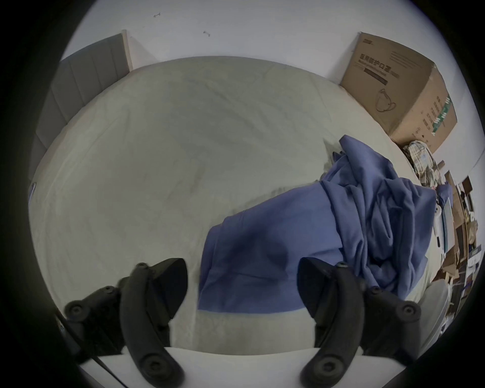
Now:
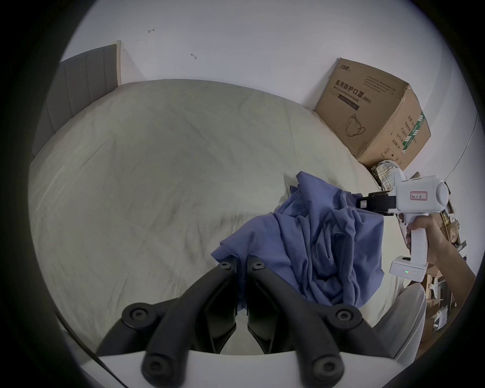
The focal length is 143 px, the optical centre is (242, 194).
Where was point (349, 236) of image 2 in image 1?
[408, 211]
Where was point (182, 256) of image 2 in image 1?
[209, 233]
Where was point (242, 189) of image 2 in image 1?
[281, 152]
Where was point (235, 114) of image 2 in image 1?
[261, 82]
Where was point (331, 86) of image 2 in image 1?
[356, 60]
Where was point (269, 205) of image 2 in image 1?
[313, 172]
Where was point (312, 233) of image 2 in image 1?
[366, 206]
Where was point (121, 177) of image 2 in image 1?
[135, 146]
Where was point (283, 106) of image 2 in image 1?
[309, 77]
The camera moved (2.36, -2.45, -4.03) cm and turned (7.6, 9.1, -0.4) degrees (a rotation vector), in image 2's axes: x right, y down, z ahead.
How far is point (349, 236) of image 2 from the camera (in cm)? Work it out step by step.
In image 1: (408, 211)
Lens distortion: too large to triangulate
Depth ≈ 14.0 cm
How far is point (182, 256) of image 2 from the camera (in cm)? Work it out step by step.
In image 1: (209, 233)
Lens distortion: too large to triangulate
Depth ≈ 16.0 cm
